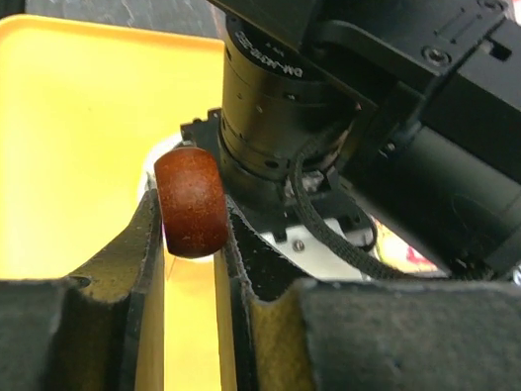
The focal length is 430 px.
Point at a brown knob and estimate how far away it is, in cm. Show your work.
Position in the image: (190, 188)
Endpoints: (183, 148), (201, 256)
Size in pixels = √((201 − 183)² + (256 − 148)²) = 109 px
True size ≈ 2.7 cm
Distance = focal length × true size / size in pixels = 430 × 2.7 / 109 = 10.7 cm
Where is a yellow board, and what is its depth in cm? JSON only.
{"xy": [94, 89], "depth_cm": 31.6}
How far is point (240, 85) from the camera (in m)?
0.149
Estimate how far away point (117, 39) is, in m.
0.329
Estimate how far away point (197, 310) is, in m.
0.326
